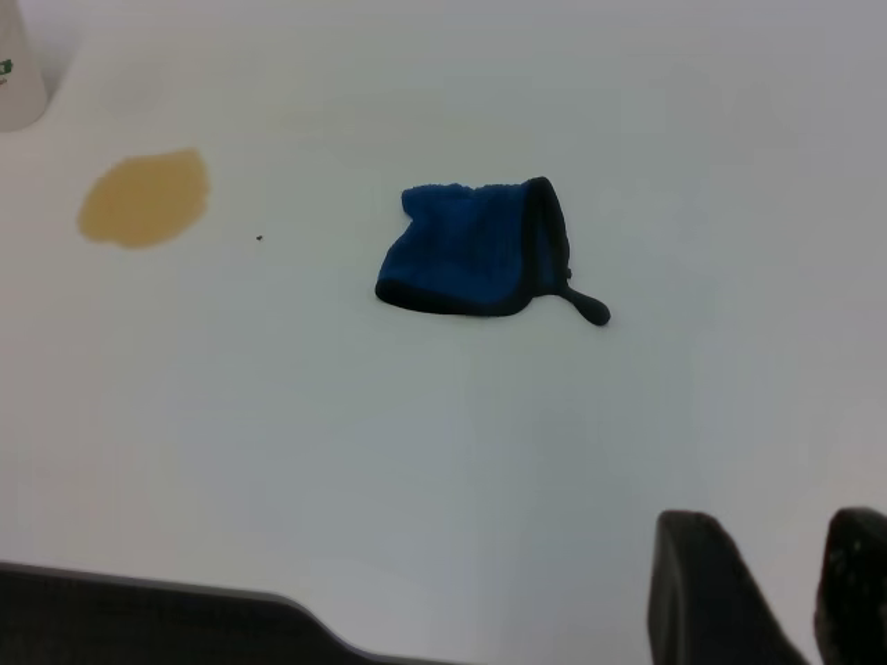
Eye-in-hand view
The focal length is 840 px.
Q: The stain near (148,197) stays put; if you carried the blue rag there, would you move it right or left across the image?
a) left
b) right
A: a
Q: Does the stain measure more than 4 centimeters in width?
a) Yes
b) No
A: a
